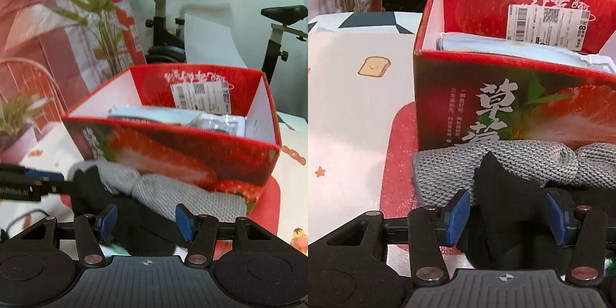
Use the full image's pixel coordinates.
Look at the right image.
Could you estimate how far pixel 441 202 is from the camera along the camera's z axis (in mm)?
208

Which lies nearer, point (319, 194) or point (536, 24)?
point (319, 194)

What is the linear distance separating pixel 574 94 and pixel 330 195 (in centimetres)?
23.7

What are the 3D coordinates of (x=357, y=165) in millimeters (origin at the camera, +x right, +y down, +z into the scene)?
(-108, 13, 254)

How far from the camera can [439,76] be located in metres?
0.172

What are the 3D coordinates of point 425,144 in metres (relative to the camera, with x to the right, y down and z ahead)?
(-0.033, -0.008, 0.237)

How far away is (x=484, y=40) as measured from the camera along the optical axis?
276 millimetres

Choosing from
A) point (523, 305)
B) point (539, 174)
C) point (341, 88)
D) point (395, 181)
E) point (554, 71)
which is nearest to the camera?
point (523, 305)

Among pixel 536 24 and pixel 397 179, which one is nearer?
pixel 397 179

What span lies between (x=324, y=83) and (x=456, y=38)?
19.0 centimetres

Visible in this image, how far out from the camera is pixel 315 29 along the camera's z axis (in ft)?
1.304

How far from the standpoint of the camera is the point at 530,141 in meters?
0.227

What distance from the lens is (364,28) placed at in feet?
1.328

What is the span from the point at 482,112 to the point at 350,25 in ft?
1.199

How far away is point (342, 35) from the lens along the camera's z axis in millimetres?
382

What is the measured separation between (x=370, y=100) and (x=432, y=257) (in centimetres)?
27.2

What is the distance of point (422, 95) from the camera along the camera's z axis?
18.7cm

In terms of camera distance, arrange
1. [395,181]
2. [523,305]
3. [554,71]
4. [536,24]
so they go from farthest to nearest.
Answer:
[536,24]
[395,181]
[554,71]
[523,305]

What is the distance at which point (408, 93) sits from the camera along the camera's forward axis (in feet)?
1.040

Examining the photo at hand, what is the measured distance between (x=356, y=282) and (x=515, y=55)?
0.826 feet

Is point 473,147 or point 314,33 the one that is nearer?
point 473,147

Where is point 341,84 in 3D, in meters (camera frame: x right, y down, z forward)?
(-0.165, -0.088, 0.316)
